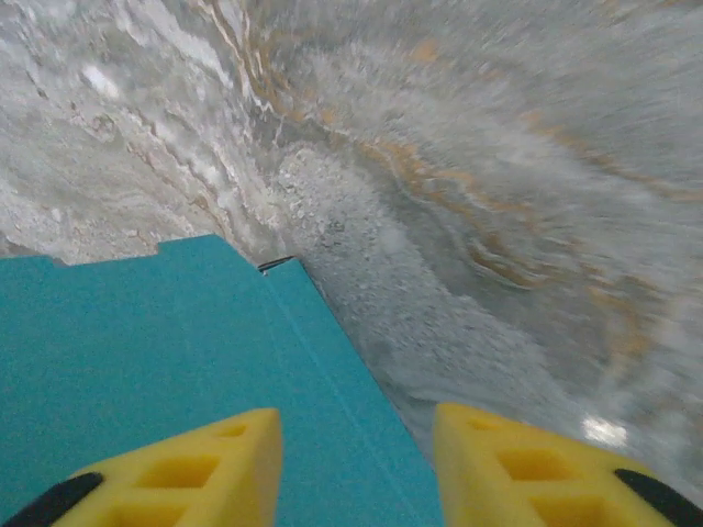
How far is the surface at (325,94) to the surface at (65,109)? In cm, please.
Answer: Approximately 19.6 cm.
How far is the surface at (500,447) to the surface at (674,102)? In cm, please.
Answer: Approximately 12.3 cm.
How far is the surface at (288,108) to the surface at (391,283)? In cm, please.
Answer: Approximately 9.2 cm.
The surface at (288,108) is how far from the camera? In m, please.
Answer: Approximately 0.194 m.
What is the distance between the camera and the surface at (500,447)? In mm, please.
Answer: Approximately 71 mm.
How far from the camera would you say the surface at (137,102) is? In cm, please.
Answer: Approximately 23.9 cm.
